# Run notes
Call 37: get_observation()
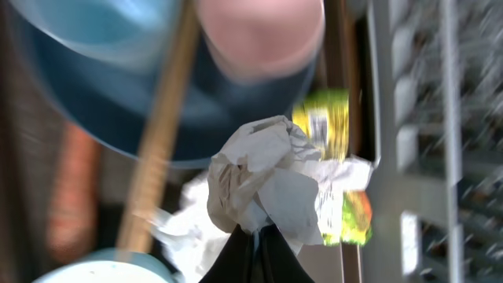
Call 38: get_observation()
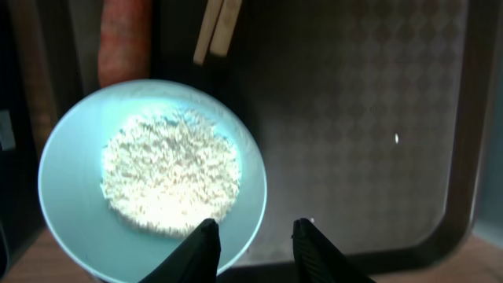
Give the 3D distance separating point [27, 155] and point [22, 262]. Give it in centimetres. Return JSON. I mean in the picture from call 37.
{"result_cm": 8.5}
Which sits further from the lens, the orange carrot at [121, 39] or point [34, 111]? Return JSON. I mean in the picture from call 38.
{"result": "point [34, 111]"}
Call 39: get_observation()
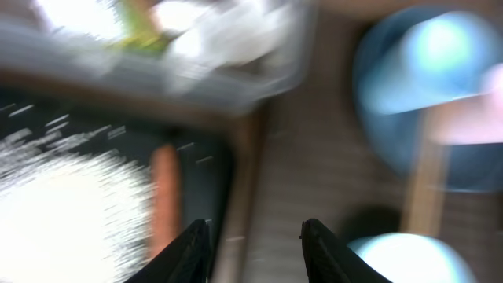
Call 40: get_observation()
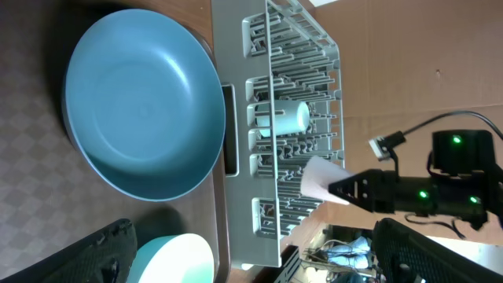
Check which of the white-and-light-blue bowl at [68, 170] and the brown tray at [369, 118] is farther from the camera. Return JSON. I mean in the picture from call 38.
{"result": "brown tray"}
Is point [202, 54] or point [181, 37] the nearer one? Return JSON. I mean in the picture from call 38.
{"result": "point [202, 54]"}
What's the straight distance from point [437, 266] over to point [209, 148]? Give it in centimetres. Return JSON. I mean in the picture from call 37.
{"result_cm": 20.3}
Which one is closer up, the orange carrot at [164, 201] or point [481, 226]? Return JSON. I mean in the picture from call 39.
{"result": "orange carrot at [164, 201]"}
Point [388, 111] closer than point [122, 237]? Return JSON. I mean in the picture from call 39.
{"result": false}
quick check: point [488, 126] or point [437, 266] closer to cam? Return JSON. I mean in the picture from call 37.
{"result": "point [437, 266]"}
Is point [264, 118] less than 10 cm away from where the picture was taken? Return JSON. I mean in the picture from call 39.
{"result": false}
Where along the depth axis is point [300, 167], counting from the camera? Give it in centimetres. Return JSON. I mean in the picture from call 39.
{"result_cm": 26.1}
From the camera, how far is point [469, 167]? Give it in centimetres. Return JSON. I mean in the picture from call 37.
{"result_cm": 27.8}
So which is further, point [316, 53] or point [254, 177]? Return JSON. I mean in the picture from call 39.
{"result": "point [316, 53]"}
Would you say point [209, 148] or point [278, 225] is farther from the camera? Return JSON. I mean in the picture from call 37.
{"result": "point [209, 148]"}
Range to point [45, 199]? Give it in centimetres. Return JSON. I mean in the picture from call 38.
{"result_cm": 13.2}
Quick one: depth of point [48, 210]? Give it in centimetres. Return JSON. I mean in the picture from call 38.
{"result_cm": 13.3}
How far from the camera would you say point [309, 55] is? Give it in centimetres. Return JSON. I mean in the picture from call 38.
{"result_cm": 17.8}
